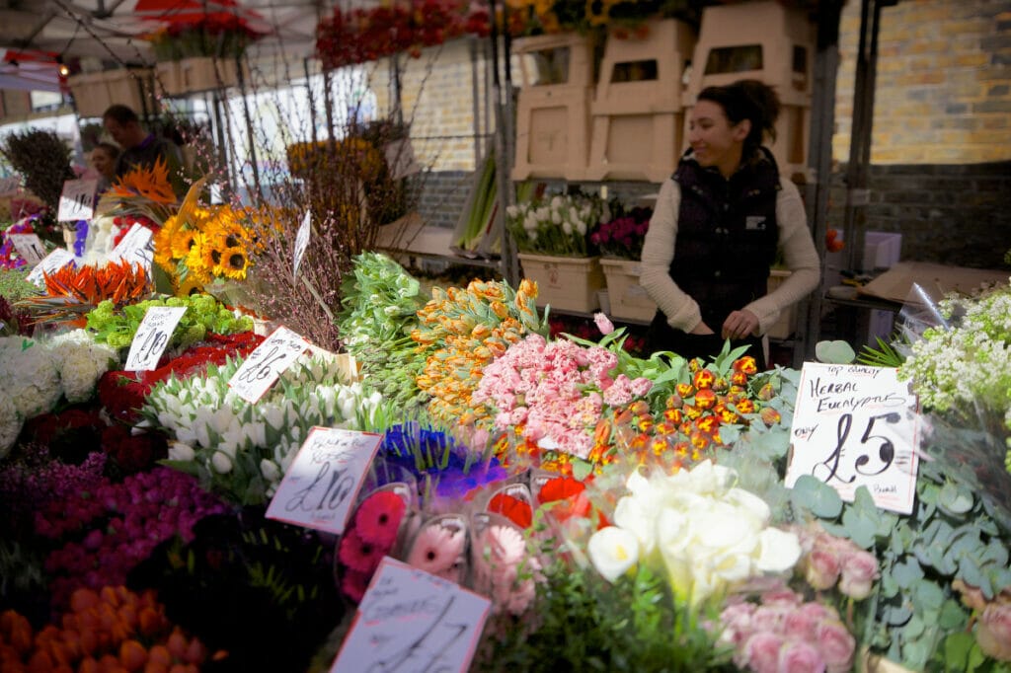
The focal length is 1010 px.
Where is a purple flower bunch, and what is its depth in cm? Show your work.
Location: (123, 528)
Opposite edges: (48, 572), (198, 483)
Size in the image = √((198 - 48)² + (572 - 483)²) = 174 px
Physical size ≈ 27.2 cm
Depth = focal length × physical size / size in the image = 1010 × 27.2 / 174 = 157.9 cm
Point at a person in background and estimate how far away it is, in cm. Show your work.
Location: (726, 232)
Opposite edges: (710, 356), (744, 80)
Size in the image = √((744 - 710)² + (356 - 80)²) = 278 px
Physical size ≈ 74.9 cm
Depth = focal length × physical size / size in the image = 1010 × 74.9 / 278 = 272.1 cm
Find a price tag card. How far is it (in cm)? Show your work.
Location: (855, 432)
Opposite edges: (807, 362), (910, 511)
Size in the image = √((910 - 807)² + (511 - 362)²) = 181 px
Physical size ≈ 28.3 cm
Depth = focal length × physical size / size in the image = 1010 × 28.3 / 181 = 157.9 cm
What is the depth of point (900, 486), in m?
1.51
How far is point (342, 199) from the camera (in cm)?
244.2
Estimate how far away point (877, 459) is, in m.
1.54
